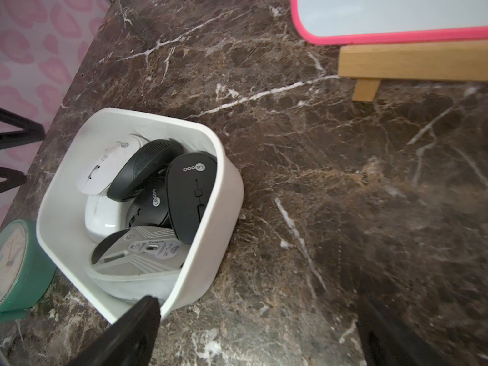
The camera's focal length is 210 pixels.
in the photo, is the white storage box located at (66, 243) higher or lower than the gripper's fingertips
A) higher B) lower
A
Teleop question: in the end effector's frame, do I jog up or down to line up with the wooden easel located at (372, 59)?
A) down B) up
B
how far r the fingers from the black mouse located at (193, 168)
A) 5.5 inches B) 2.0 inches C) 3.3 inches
A
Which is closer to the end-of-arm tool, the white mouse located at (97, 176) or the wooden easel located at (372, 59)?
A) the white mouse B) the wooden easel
B
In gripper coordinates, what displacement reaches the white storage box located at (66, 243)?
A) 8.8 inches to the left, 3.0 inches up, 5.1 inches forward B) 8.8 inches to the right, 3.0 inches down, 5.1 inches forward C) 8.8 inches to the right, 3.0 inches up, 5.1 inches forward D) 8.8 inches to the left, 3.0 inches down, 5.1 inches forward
D
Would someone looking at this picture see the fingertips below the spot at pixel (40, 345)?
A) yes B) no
B
